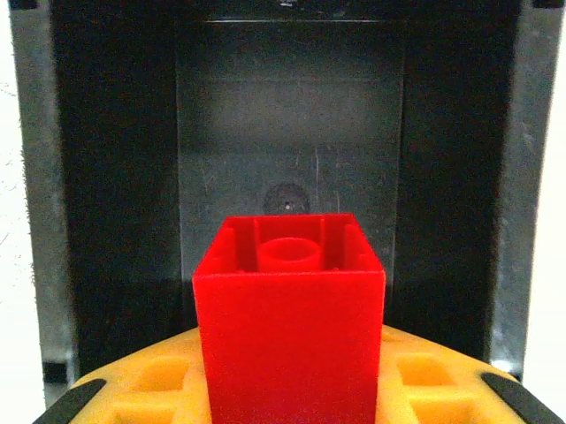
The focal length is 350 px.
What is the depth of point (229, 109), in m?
0.15
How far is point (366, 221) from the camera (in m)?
0.15
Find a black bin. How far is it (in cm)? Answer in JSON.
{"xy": [292, 132], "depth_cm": 15.0}
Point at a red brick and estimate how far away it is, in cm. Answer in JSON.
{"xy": [287, 328], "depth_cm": 5.7}
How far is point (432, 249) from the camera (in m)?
0.12
